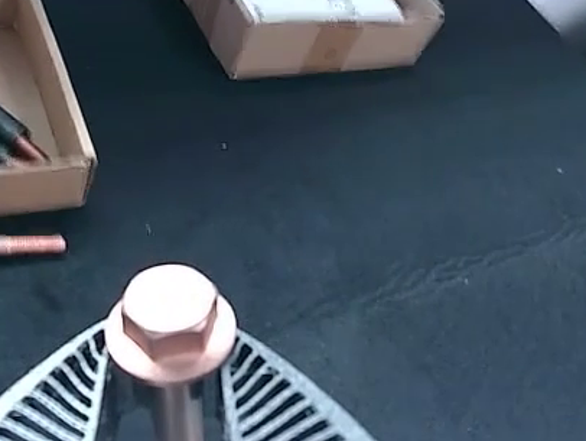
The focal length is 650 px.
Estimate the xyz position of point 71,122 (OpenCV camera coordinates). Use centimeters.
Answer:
(-12.0, -5.3, 34.5)

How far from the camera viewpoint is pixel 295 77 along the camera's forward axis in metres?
0.502

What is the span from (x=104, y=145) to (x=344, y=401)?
20.7 centimetres

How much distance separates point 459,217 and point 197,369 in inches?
15.00

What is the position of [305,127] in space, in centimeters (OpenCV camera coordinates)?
(0.9, -6.6, 46.9)

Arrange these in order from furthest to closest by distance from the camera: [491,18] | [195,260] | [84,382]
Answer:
1. [491,18]
2. [195,260]
3. [84,382]

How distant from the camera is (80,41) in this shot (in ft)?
1.458

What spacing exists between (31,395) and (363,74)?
472mm

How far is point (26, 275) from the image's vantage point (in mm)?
321

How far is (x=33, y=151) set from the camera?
0.352m

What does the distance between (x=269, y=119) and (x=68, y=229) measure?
0.570 ft

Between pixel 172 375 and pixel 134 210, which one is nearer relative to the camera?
pixel 172 375

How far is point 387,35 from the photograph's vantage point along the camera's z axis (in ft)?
1.692

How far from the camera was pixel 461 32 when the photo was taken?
2.076 ft

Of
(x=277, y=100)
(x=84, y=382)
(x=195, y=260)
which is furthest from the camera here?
(x=277, y=100)

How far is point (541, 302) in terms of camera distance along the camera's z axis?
1.442 feet

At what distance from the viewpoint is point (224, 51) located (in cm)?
47.0

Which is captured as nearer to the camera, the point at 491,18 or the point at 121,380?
the point at 121,380

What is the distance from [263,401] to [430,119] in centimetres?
45.4

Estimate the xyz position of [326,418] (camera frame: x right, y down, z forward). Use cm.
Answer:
(0.5, 2.9, 9.7)

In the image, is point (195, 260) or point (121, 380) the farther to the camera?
point (195, 260)

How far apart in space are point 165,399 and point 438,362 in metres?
0.291

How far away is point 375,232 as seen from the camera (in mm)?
428
